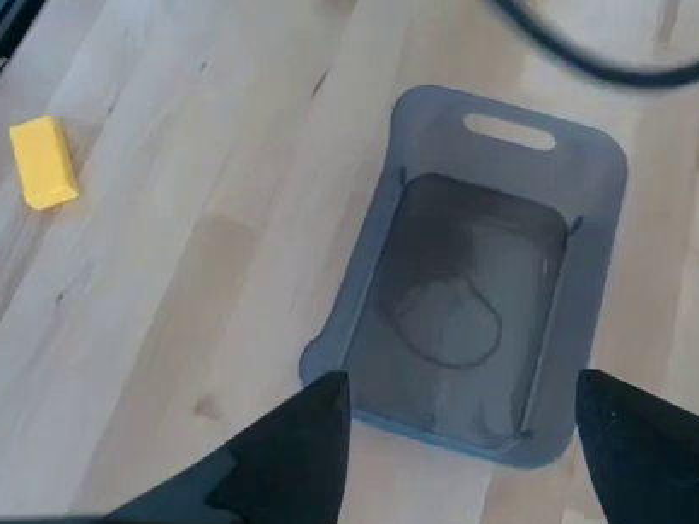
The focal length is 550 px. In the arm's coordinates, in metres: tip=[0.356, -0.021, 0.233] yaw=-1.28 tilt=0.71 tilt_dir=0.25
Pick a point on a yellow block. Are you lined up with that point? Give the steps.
Yellow block: at (50, 186)
Where the gripper would land if it went straight down: (427, 472)
Error right in the picture ≈ -0.258 m
Error up in the picture ≈ 0.185 m
Picture right, in the arm's axes = (cos(yaw), sin(yaw)) = (cos(-1.28), sin(-1.28)) = (0.287, -0.958)
Picture up, in the arm's axes = (-sin(yaw), cos(yaw)) = (0.958, 0.287)
Move = error right · picture right + error up · picture up = -0.258 · (0.287, -0.958) + 0.185 · (0.958, 0.287) = (0.103, 0.300) m
Target = tip + move = (0.356, -0.021) + (0.103, 0.300) = (0.459, 0.279) m
Distance to move = √(0.103² + 0.300²) = 0.317 m
Lined up (within 0.02 m)? 0.317 ≥ 0.02, so no
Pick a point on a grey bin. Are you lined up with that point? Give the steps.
Grey bin: at (457, 335)
Where the gripper would land if it went straight down: (427, 472)
Error right in the picture ≈ 0.020 m
Error up in the picture ≈ 0.087 m
Picture right, in the arm's axes = (cos(yaw), sin(yaw)) = (cos(-1.28), sin(-1.28)) = (0.287, -0.958)
Picture up, in the arm's axes = (-sin(yaw), cos(yaw)) = (0.958, 0.287)
Move = error right · picture right + error up · picture up = 0.020 · (0.287, -0.958) + 0.087 · (0.958, 0.287) = (0.089, 0.006) m
Target = tip + move = (0.356, -0.021) + (0.089, 0.006) = (0.445, -0.015) m
Distance to move = √(0.089² + 0.006²) = 0.089 m
Lined up (within 0.02 m)? 0.089 ≥ 0.02, so no
